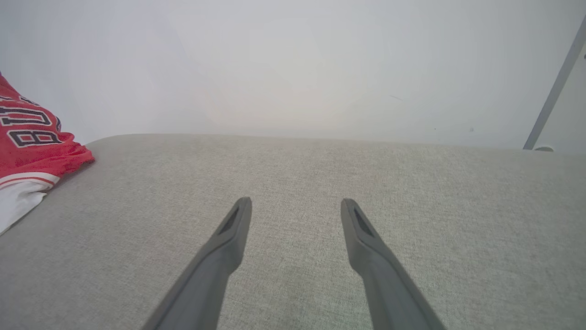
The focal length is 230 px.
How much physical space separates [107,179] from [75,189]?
4.8cm

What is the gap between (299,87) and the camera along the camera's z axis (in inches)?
18.97

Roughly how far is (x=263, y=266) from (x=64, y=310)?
168mm

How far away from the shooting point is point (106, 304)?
0.17 metres

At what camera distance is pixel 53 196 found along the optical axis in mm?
322

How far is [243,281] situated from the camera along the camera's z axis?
6.82 inches

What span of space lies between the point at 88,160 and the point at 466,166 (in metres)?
0.57

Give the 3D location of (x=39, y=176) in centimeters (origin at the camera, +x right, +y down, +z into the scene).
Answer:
(-37.3, 1.8, 31.9)

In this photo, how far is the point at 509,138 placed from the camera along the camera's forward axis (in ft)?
1.36

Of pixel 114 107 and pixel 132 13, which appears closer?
pixel 132 13

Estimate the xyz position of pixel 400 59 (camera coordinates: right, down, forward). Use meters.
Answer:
(0.192, -0.185, 0.402)

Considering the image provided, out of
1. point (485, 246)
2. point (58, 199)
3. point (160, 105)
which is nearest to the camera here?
point (485, 246)

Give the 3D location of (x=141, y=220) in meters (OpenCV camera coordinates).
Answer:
(-0.164, 0.061, 0.245)

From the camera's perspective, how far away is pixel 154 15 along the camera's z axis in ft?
1.57

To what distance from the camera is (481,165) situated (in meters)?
0.26

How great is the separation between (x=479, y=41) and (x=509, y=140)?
19.7 cm

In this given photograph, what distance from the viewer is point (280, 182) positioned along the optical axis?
26.5 cm

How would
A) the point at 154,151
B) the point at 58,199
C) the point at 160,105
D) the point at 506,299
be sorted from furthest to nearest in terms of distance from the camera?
1. the point at 160,105
2. the point at 154,151
3. the point at 58,199
4. the point at 506,299

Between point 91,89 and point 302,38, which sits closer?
point 302,38

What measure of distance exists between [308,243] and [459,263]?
0.11 metres

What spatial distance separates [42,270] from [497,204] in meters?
0.44

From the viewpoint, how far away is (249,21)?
43.7 centimetres
